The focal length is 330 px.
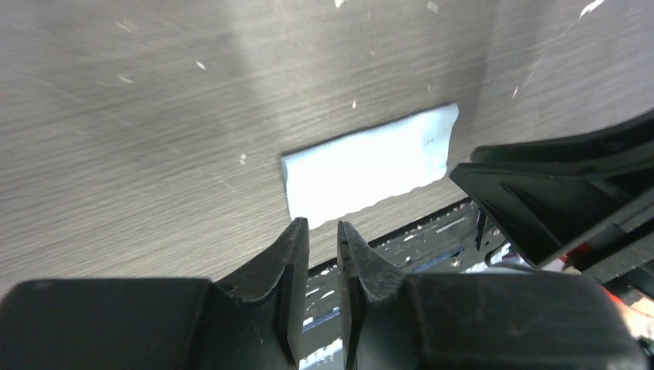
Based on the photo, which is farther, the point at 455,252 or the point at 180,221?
the point at 455,252

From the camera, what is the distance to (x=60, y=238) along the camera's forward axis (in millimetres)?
174

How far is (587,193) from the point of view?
0.574 feet

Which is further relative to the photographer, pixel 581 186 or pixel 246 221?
pixel 246 221

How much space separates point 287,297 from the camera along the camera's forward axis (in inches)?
3.12

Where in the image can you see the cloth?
(371,166)

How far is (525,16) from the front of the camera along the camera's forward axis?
24.3cm

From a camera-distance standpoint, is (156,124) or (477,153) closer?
(156,124)

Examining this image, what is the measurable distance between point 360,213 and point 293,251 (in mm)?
169

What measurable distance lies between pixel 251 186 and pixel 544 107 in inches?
11.03

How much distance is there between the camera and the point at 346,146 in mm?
228

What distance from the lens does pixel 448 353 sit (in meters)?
0.030

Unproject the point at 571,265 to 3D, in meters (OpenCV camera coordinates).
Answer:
(0.143, 0.046, 0.193)

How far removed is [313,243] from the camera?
0.262m

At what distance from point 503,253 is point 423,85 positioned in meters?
0.254

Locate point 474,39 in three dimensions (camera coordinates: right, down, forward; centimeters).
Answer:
(10.4, -10.4, 23.2)

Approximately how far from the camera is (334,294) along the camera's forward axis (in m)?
0.307

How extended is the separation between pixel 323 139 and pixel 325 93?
0.030 metres
